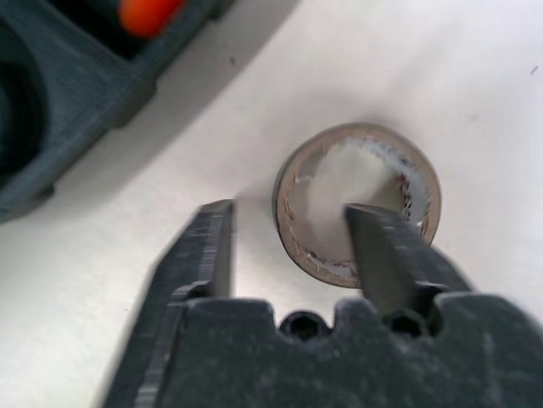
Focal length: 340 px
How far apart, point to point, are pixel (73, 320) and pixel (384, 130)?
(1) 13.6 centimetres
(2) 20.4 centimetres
(1) 13.6 centimetres
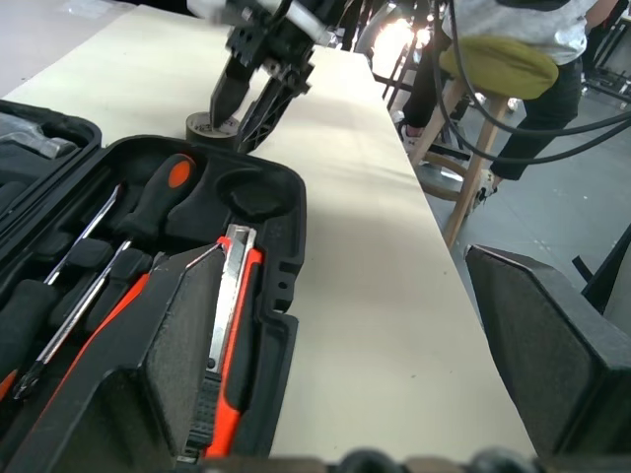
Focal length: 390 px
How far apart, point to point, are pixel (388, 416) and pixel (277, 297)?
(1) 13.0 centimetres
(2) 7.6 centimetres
(2) 7.6 centimetres
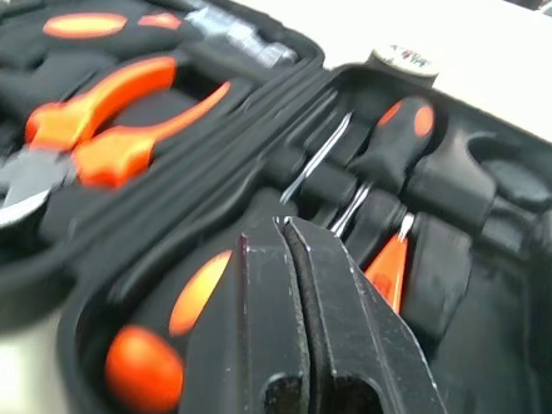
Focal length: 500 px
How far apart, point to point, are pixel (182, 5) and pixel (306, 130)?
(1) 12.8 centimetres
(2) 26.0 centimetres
(1) 12.8 centimetres
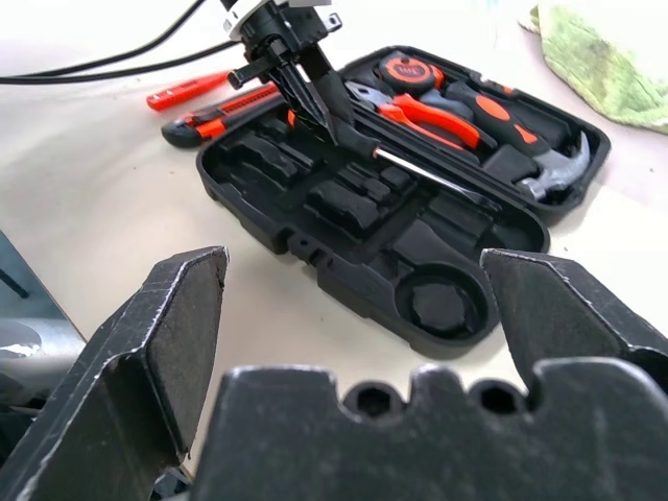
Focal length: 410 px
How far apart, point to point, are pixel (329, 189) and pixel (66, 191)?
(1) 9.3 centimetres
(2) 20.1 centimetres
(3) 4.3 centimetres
(2) 20.1 centimetres
